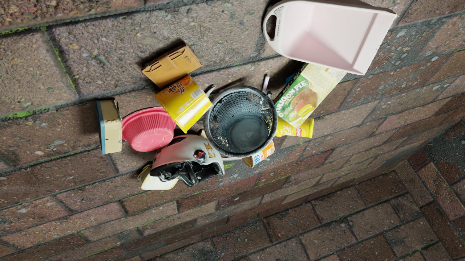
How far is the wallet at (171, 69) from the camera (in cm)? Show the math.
Opposite edges: (148, 78), (193, 53)
Actual size ≈ 13.1 cm
Apparent size = √((193 − 148)² + (78 − 53)²) = 51 px
Focal length ≈ 330 px
Depth = focal length × actual size ÷ apparent size = 330 × 13.1 ÷ 51 = 84.8 cm
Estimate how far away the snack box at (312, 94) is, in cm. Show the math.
Opposite edges: (328, 67), (283, 119)
Actual size ≈ 22.1 cm
Apparent size = √((328 − 283)² + (119 − 67)²) = 69 px
Depth = focal length × actual size ÷ apparent size = 330 × 22.1 ÷ 69 = 105.7 cm
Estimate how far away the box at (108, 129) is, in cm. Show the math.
Opposite edges: (107, 98), (113, 152)
Actual size ≈ 15.2 cm
Apparent size = √((113 − 107)² + (152 − 98)²) = 54 px
Depth = focal length × actual size ÷ apparent size = 330 × 15.2 ÷ 54 = 92.9 cm
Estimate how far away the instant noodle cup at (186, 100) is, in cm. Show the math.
Opposite edges: (168, 86), (198, 120)
Actual size ≈ 12.4 cm
Apparent size = √((198 − 168)² + (120 − 86)²) = 45 px
Depth = focal length × actual size ÷ apparent size = 330 × 12.4 ÷ 45 = 90.9 cm
